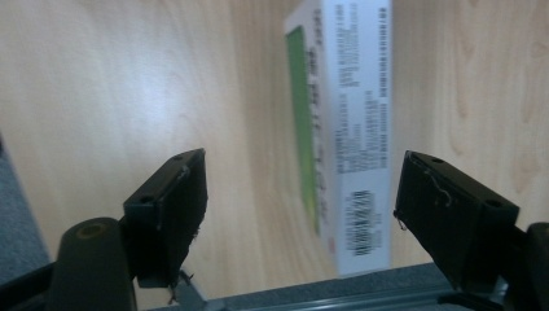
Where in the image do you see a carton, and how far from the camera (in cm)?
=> <343, 130>, 12.7 cm
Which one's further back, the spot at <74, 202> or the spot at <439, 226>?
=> spot at <74, 202>
